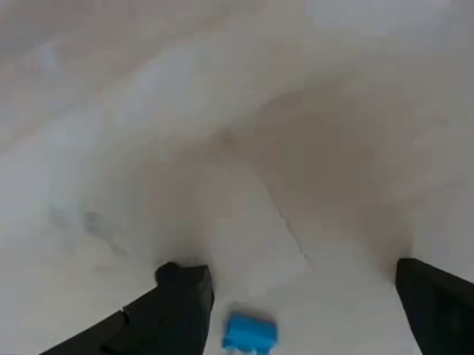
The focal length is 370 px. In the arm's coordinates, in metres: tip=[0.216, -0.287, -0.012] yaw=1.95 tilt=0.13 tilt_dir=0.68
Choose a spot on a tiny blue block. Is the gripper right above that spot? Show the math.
Tiny blue block: pixel (248, 333)
Where the gripper would land: (304, 272)
Gap right in the image ~ -0.017 m
Gap up in the image ~ -0.018 m
Image right, in the arm's axes = (cos(yaw), sin(yaw)) = (cos(1.95), sin(1.95)) = (-0.370, 0.929)
Image up, in the arm's axes = (-sin(yaw), cos(yaw)) = (-0.929, -0.370)
Move = gap right * image right + gap up * image up = -0.017 * (-0.370, 0.929) + (-0.018) * (-0.929, -0.370) = (0.023, -0.009) m
New position = tip + move = (0.216, -0.287) + (0.023, -0.009) = (0.239, -0.296) m
Distance to move = sqrt(0.023**2 + (-0.009)**2) = 0.025 m
Lined up (within 0.02 m)? 0.025 >= 0.02, so no
